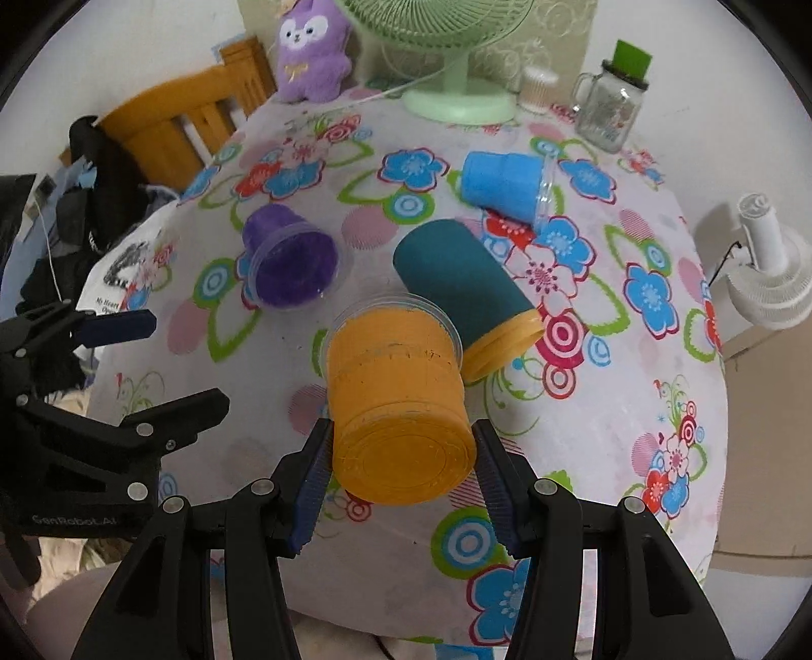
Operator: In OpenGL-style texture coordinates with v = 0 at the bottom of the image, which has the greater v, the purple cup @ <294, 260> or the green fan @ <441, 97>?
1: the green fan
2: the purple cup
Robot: 1
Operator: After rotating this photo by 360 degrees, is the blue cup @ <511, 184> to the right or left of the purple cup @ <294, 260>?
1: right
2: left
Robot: 1
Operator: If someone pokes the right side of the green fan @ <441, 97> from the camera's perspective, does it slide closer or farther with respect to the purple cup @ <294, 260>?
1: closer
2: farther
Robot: 1
